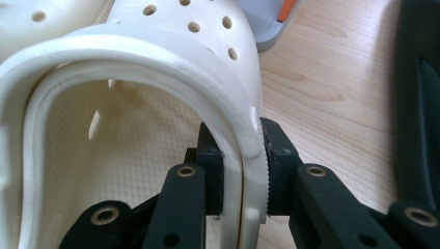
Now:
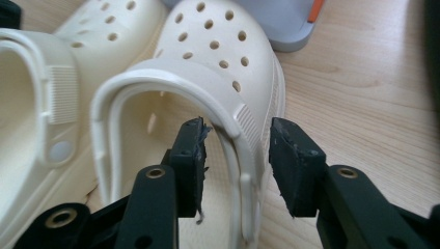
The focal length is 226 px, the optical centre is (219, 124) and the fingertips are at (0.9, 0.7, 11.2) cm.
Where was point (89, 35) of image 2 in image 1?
[6, 11]
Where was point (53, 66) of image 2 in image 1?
out of view
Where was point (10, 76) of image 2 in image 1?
out of view
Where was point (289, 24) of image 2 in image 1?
[257, 21]
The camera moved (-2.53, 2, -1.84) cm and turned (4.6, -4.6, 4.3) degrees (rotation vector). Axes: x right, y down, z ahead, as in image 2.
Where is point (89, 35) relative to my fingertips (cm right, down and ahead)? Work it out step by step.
Match in image 1: (6, 11)
Lens distortion: small
Corrected for the turn = (6, 11) rotated by (-4.6, 4.6, -4.3) degrees = (38, 53)
Shift in x = 38 - 89 = -51 px
Pixels from centre = 38 - 219 = -181 px
Depth = (focal length × move right - pixels from centre × move ahead) / shift = (226 × (-2.53) - (-181) × (-1.84)) / (-51) = (-571.78 - 333.04) / (-51) = -904.82 / (-51) = 17.7 cm
Right of the camera = (x - centre x) × depth / focal length = (89 - 219) × 17.7 / 226 = -10.2 cm
Down from the camera = (y - centre y) × depth / focal length = (35 - 124) × 17.7 / 226 = -7.0 cm
From the fingertips = (right, down, depth) - fingertips = (-10.2, -7.0, 17.7) - (0.9, 0.7, 11.2) = (-11.1, -7.7, 6.5) cm
If I closed now, would that point be between the fingertips? no
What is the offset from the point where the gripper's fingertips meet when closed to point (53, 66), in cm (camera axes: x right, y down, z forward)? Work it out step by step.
Match in image 1: out of view, so can't triangulate
Depth by eye ≈ 13.7 cm
Right of the camera = (x - centre x) × depth / focal length = (53 - 219) × 13.7 / 226 = -10.1 cm
Down from the camera = (y - centre y) × depth / focal length = (66 - 124) × 13.7 / 226 = -3.5 cm
From the fingertips = (right, down, depth) - fingertips = (-10.1, -3.5, 13.7) - (0.9, 0.7, 11.2) = (-11.0, -4.2, 2.5) cm
If I closed now, would that point be between the fingertips? no
